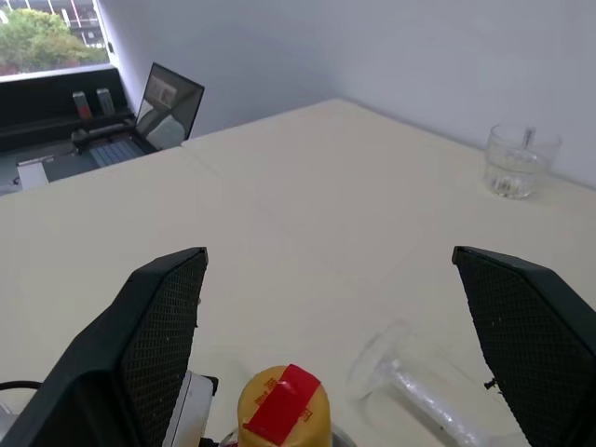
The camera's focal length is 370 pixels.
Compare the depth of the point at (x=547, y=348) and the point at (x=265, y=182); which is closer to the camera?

point at (x=547, y=348)

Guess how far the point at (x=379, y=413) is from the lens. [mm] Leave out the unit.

266

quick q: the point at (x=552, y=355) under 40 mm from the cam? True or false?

false

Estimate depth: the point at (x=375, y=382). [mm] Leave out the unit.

286

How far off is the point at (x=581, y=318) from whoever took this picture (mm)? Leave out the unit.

64

